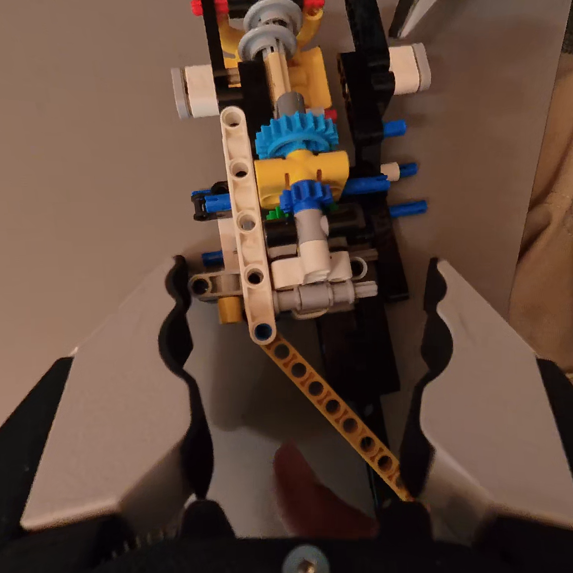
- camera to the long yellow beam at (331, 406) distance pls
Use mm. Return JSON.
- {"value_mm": 128}
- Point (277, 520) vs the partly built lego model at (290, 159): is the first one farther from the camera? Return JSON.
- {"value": true}
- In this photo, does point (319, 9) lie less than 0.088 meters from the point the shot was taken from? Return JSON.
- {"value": false}
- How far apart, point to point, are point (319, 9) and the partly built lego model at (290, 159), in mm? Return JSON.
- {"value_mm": 59}
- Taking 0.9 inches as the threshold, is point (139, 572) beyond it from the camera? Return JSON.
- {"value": true}
